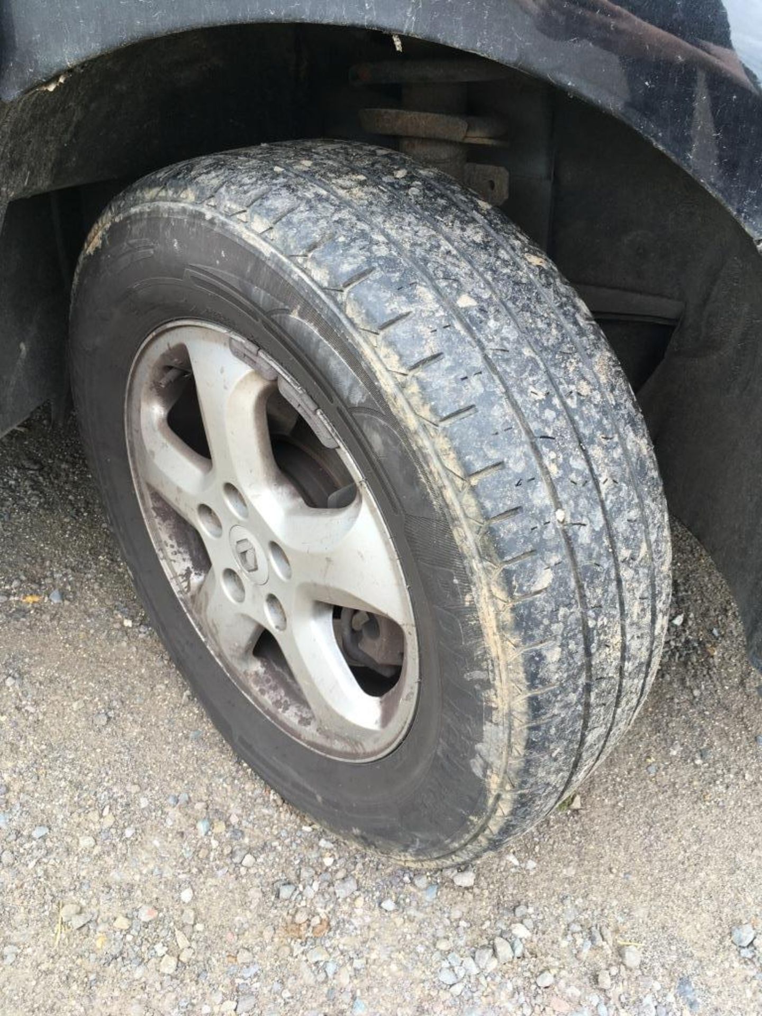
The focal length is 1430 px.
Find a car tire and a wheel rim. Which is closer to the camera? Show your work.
Car tire: pixel (422, 451), depth ≈ 111.7 cm
Wheel rim: pixel (271, 542), depth ≈ 133.7 cm
Compare the depths: 111.7 < 133.7
Closer: car tire
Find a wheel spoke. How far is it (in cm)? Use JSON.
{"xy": [233, 410], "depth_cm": 130.6}
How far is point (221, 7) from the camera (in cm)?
108.5
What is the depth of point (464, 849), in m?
1.29
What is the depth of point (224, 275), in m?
1.20
